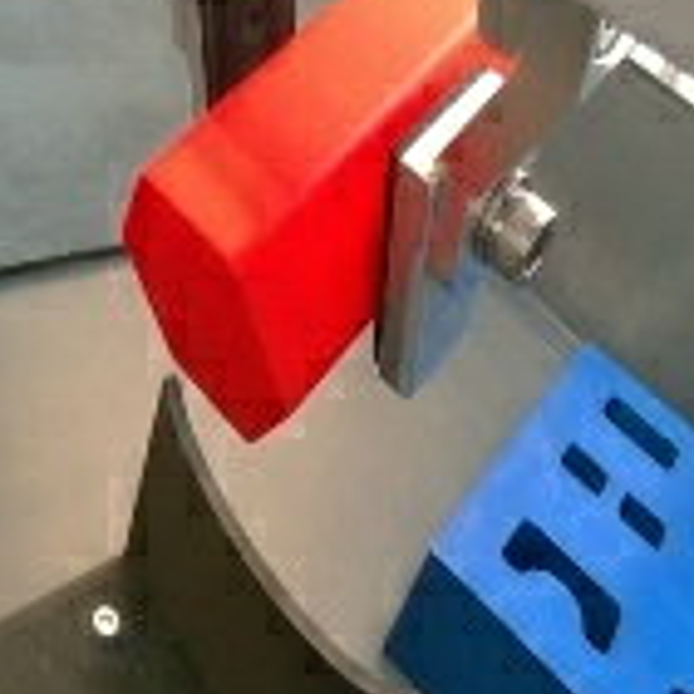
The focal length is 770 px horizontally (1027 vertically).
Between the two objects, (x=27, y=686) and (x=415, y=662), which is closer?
(x=27, y=686)

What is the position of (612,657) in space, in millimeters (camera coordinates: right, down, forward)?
(106, 93, 310)

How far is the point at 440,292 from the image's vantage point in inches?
5.10

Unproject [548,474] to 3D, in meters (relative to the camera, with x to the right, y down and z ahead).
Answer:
(0.097, 0.047, 0.378)

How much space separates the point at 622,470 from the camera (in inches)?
16.05

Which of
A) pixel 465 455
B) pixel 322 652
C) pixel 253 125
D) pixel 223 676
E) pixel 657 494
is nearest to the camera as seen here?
pixel 253 125

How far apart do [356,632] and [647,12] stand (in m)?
0.292

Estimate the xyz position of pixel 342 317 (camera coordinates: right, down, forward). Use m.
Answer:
(-0.001, -0.003, 0.125)

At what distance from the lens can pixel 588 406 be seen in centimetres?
43.8

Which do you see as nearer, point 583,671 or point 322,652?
point 322,652

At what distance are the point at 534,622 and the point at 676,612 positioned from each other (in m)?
0.083

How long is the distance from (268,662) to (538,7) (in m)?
0.197

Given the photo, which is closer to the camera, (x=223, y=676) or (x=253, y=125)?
(x=253, y=125)

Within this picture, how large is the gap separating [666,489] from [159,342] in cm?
27.5

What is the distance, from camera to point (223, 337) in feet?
0.387

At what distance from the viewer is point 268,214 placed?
10.8 cm

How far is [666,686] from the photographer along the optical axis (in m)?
0.312

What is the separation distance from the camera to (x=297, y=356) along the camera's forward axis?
0.394 ft

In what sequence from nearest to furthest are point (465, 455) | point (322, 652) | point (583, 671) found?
point (322, 652) < point (583, 671) < point (465, 455)

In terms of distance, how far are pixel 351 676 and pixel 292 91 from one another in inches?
6.14

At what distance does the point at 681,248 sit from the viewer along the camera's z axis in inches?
22.78

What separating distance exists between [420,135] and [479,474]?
34.5 cm

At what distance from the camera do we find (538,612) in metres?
0.310
